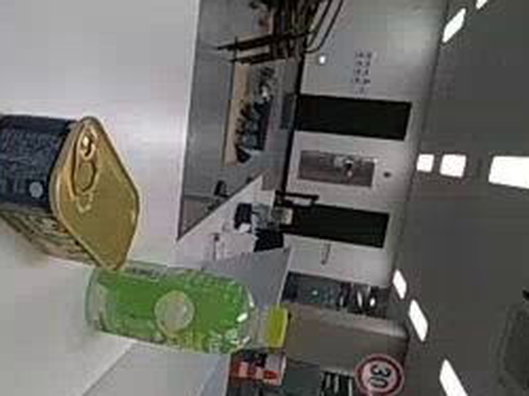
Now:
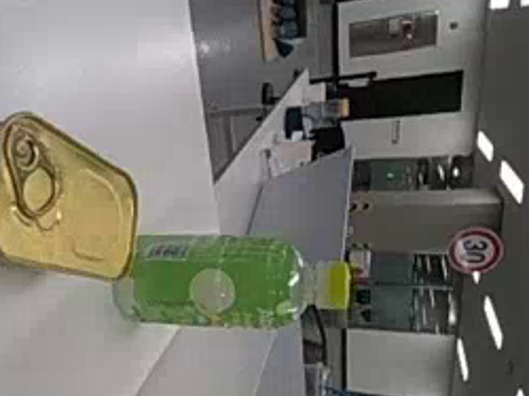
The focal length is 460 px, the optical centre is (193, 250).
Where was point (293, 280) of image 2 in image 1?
[241, 317]
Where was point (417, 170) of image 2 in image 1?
[340, 293]
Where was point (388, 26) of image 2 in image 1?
[333, 161]
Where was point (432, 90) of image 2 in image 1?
[362, 224]
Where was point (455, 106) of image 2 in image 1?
[379, 243]
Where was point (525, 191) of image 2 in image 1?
[428, 332]
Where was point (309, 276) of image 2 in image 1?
[256, 316]
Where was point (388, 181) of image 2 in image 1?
[312, 297]
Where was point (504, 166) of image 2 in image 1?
[414, 305]
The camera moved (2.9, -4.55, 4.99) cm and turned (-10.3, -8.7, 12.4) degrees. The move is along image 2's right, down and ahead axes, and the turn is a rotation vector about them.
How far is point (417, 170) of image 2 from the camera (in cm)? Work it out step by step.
Same point in image 1: (340, 293)
Lens distortion: small
With the camera's turn undone = (340, 293) rotated by (10.3, 8.7, -12.4) degrees = (419, 168)
Shift in x = 419 - 417 = 2 px, too small to triangulate
Estimated depth ~ 926.9 cm
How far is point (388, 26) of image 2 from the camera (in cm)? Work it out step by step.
Same point in image 1: (333, 161)
Lens distortion: small
With the camera's turn undone = (333, 161) rotated by (10.3, 8.7, -12.4) degrees = (389, 23)
Shift in y = 23 - 26 = -3 px, too small to triangulate
Estimated depth ~ 855.4 cm
